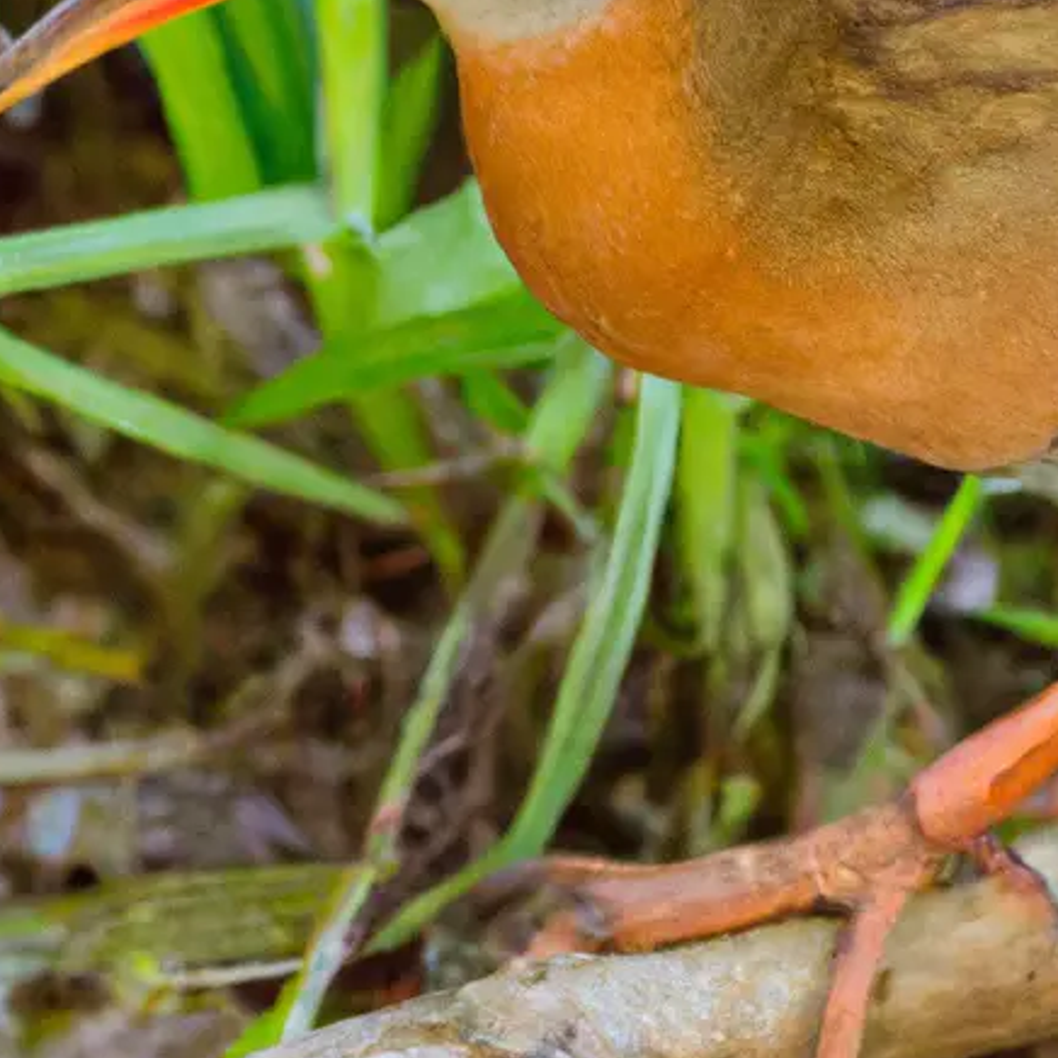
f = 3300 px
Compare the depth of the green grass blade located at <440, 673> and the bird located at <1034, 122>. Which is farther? green grass blade
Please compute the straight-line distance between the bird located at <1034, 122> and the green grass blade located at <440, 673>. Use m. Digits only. 0.11
